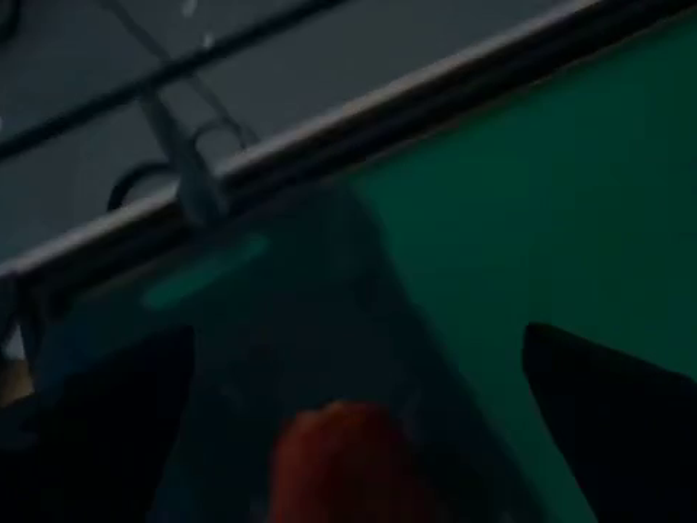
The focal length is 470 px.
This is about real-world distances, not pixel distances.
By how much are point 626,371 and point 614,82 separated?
0.852 ft

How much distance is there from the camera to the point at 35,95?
1510mm

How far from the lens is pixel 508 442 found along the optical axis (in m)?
0.220

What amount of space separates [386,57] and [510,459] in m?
1.313

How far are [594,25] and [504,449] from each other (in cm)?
24.3

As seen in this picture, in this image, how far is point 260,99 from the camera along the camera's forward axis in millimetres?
1344

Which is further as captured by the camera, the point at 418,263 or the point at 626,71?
the point at 626,71

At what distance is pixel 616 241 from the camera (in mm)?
250

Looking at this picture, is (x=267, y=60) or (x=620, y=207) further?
(x=267, y=60)

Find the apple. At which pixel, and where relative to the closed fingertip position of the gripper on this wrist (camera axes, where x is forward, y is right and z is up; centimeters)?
(341,458), offset (4.1, -0.6, -4.3)

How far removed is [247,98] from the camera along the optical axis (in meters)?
1.351

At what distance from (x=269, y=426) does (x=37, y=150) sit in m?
1.602

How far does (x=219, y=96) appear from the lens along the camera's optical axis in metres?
1.367

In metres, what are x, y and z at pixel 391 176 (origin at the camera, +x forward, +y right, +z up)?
(0.273, 0.024, 0.049)

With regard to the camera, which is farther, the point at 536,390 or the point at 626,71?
the point at 626,71

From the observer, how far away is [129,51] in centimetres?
153.0

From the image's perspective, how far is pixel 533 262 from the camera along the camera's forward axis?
0.249 m

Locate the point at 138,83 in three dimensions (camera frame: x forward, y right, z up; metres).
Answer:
(1.474, -0.675, 0.572)
